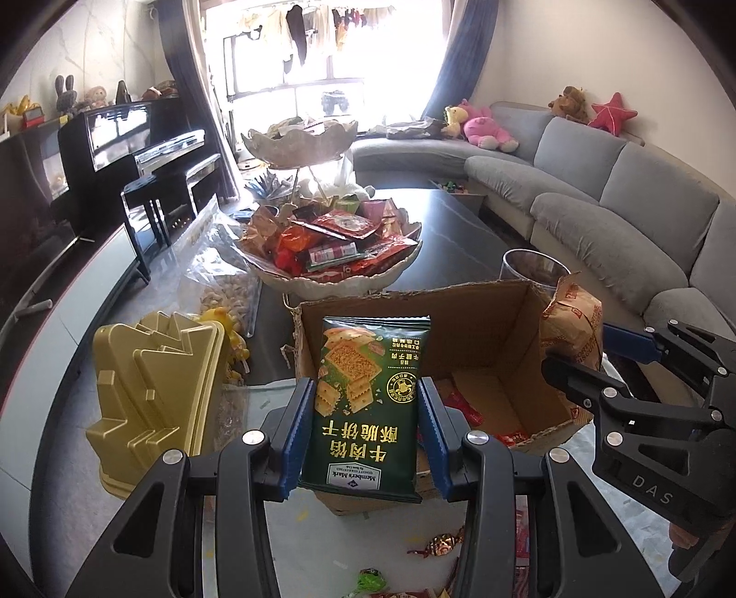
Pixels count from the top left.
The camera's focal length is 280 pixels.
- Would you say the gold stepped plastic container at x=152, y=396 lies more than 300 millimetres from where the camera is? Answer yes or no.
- No
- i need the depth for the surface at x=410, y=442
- 102 millimetres
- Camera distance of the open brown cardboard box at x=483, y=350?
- 309 millimetres
